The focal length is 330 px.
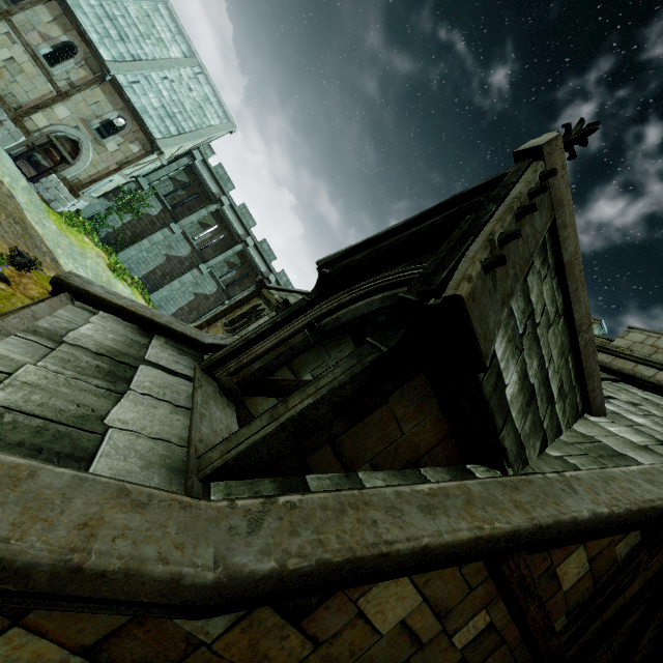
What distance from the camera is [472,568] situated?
2.95 meters

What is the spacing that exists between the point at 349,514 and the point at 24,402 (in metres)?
2.51

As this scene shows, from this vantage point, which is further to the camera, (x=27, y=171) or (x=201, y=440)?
(x=27, y=171)

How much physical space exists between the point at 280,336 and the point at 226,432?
5.31ft

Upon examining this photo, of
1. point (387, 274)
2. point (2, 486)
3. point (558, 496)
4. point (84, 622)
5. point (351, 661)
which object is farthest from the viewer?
point (387, 274)

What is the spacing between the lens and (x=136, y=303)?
528cm

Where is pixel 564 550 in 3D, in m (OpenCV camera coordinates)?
(2.43, 2.29, 3.47)

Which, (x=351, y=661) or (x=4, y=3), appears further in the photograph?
(x=4, y=3)

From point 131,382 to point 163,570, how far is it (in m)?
2.34

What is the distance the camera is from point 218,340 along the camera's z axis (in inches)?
223

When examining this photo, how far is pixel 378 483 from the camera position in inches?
120

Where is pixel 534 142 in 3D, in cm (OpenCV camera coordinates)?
(268, -250, 438)

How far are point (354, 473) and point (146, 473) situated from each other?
1743mm

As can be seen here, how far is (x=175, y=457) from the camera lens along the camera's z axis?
2768 millimetres

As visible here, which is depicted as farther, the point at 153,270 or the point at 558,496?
the point at 153,270

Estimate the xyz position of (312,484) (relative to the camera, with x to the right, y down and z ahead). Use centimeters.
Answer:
(-16, 132, 285)

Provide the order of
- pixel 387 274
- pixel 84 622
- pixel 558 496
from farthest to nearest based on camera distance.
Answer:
pixel 387 274
pixel 558 496
pixel 84 622

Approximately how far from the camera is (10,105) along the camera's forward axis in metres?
18.5

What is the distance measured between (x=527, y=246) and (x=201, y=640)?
4.51 m

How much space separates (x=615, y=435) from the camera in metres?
5.46

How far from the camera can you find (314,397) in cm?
278

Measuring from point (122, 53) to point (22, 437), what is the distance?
27.2 m

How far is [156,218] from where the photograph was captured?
26.2 meters
